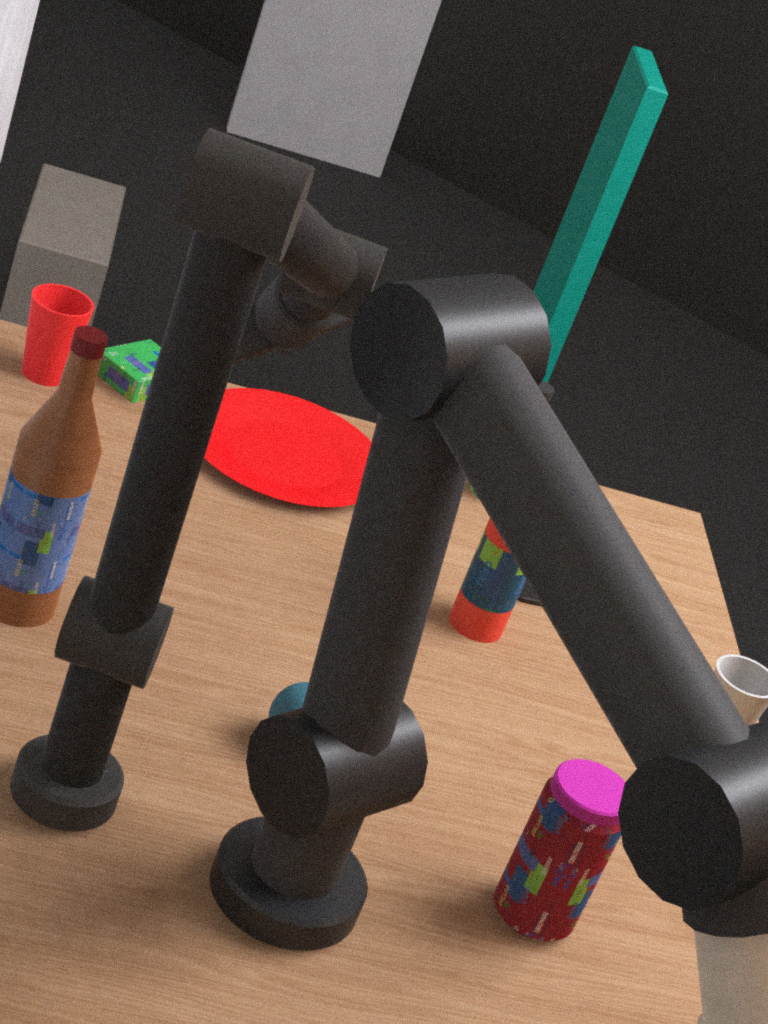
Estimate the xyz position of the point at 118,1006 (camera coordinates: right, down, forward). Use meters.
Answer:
(-0.204, 0.380, 1.563)

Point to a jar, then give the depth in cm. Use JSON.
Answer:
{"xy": [561, 851], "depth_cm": 172.4}

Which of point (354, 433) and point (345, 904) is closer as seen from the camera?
point (345, 904)

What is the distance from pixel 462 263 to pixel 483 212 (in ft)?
1.288

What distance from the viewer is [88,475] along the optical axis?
6.057ft

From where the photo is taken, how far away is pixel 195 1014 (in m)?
1.581

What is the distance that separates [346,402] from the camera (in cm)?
445.5

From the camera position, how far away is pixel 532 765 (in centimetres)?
199.3

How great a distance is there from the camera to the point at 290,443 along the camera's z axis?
92.79 inches

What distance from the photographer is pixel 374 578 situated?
1533 millimetres

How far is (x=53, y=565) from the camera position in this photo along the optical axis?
1.887 metres

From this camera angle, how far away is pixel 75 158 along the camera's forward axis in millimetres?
5063

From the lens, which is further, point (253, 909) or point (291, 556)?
point (291, 556)

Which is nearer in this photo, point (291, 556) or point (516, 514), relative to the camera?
point (516, 514)

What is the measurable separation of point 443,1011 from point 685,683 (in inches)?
18.90

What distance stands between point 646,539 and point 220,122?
3390mm

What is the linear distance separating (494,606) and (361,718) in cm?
55.5

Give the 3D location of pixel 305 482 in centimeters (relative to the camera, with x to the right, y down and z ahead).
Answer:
(-8.9, -3.3, 229.5)

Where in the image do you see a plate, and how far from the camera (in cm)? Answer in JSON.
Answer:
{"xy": [288, 448], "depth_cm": 234.6}
